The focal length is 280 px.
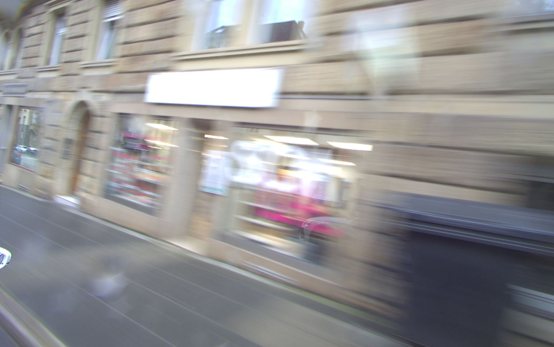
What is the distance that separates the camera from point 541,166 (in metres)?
3.15

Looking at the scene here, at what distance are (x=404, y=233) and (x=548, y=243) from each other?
2.88ft

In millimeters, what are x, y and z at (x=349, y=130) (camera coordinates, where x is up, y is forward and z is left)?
(646, 3768, -942)

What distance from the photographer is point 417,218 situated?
2.27 m

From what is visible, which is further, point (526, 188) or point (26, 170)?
point (26, 170)

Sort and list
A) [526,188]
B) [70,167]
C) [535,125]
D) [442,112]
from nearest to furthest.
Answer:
[535,125]
[442,112]
[526,188]
[70,167]

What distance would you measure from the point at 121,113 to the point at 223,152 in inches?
130

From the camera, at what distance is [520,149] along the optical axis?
2.85 meters

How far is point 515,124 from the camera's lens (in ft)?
9.44

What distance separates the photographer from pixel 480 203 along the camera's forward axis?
2.99 meters

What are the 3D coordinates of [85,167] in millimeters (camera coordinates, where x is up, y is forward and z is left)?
(328, 7157, 4835)

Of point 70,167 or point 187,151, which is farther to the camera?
point 70,167

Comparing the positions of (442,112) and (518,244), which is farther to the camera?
(442,112)

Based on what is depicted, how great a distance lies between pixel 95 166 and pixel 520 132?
7984 mm

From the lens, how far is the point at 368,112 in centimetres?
367

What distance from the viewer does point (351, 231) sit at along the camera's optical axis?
143 inches

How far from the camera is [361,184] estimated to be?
142 inches

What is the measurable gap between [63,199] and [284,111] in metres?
7.14

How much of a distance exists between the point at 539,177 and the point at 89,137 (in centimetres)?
964

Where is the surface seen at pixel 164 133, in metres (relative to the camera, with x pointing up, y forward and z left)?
(1.45, 8.99, 3.59)

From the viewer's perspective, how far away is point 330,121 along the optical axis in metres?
3.92

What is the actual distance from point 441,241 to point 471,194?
47.6 inches

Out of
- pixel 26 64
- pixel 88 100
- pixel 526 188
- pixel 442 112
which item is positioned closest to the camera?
pixel 442 112
